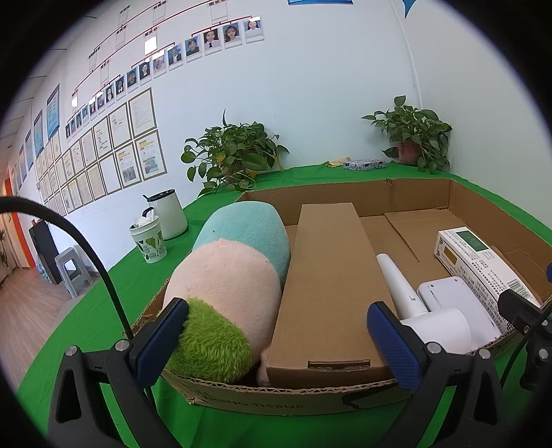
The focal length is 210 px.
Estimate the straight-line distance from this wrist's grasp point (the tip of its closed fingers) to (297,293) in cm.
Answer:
2.9

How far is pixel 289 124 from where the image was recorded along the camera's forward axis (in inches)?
44.39

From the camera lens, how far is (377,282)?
151 millimetres

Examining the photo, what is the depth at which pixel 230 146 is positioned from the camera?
3.088ft

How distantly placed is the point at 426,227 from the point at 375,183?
135mm

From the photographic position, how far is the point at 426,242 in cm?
29.0

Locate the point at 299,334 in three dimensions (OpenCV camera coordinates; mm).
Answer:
(13, 59, 120)

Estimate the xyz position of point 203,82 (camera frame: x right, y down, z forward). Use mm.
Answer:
(-490, -1017, 1045)

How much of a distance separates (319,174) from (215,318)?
90.5 cm

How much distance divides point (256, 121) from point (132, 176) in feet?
3.75

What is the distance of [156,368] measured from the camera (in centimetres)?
6.4

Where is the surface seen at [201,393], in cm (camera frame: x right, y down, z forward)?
(-5.0, 10.2, 10.4)

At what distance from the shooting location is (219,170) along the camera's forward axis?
0.92m

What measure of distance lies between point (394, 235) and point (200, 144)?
1.04 m

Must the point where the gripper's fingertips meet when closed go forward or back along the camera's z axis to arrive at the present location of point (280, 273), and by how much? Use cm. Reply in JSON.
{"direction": "forward", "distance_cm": 4.5}

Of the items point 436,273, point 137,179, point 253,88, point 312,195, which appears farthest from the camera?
point 137,179

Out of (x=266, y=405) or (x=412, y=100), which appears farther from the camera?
(x=412, y=100)

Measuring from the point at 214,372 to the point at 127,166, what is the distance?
1911 mm

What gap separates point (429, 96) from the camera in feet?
2.57

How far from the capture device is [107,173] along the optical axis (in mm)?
1435

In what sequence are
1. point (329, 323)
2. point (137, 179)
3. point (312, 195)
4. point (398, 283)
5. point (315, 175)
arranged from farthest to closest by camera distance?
point (137, 179), point (315, 175), point (312, 195), point (398, 283), point (329, 323)

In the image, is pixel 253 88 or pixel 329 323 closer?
pixel 329 323

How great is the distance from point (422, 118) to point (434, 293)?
3.654 feet

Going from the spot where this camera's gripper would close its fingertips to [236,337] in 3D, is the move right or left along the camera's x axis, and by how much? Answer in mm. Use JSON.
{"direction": "left", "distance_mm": 23}

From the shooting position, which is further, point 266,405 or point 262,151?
point 262,151

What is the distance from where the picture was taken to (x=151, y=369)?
0.199ft

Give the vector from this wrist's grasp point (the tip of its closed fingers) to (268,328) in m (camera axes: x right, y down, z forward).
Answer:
(-0.006, 0.025, -0.001)
